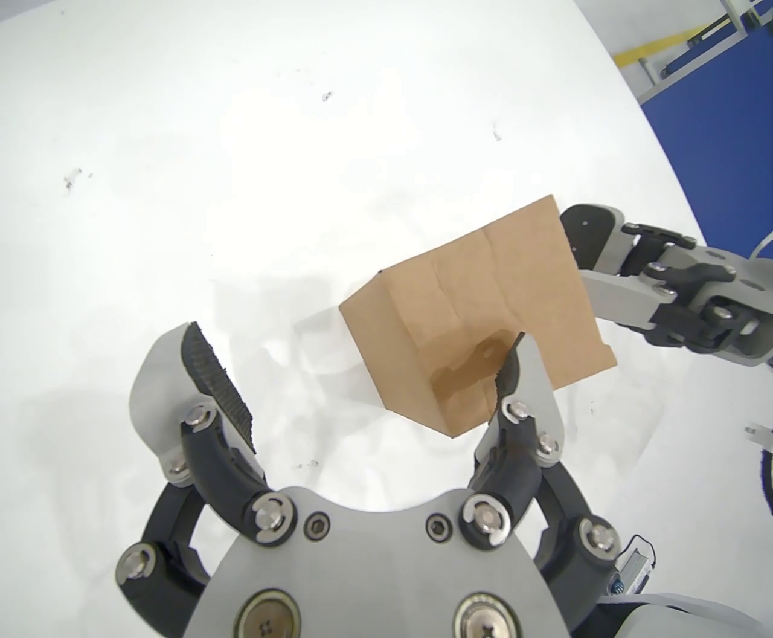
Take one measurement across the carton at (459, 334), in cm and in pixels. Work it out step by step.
True size ≈ 12.5 cm
Edges: (370, 375), (581, 280)
Apparent size = √((581 - 370)² + (375 - 280)²) = 231 px
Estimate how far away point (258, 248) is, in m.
0.184
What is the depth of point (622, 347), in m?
0.297
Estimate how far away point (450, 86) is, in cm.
25.6
